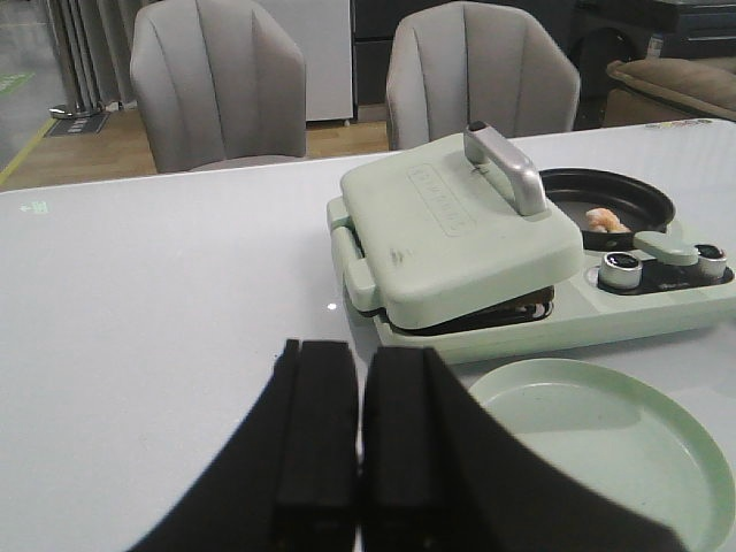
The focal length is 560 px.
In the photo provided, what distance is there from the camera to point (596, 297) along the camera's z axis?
0.48m

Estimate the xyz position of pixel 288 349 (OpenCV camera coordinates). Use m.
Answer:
(-0.015, 0.019, 0.107)

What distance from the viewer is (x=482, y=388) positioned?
17.57 inches

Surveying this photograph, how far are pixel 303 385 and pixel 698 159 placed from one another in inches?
39.01

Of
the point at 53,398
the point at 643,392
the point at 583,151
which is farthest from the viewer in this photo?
the point at 583,151

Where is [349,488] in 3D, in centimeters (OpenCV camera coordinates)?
(-0.3, 3.2, 7.6)

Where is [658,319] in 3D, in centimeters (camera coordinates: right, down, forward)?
(24.4, 5.8, 48.0)

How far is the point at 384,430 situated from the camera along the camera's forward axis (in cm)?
8.8

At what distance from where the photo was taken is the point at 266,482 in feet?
0.23

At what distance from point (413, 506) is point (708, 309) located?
0.50 m

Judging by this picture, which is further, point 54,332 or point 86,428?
point 54,332

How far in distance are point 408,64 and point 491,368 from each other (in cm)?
100.9

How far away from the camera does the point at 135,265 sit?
0.66 meters

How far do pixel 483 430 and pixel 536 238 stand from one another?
0.38m

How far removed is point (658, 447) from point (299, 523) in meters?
0.42

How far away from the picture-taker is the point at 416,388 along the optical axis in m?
0.10

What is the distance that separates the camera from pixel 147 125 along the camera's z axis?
1.54 metres

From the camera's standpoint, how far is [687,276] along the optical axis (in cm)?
50.5

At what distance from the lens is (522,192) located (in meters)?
0.46

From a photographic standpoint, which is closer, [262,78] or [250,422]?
[250,422]

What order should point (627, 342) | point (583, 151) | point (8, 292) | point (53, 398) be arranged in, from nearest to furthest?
point (53, 398), point (627, 342), point (8, 292), point (583, 151)

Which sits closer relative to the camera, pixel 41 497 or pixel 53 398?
pixel 41 497

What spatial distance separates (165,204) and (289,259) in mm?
248
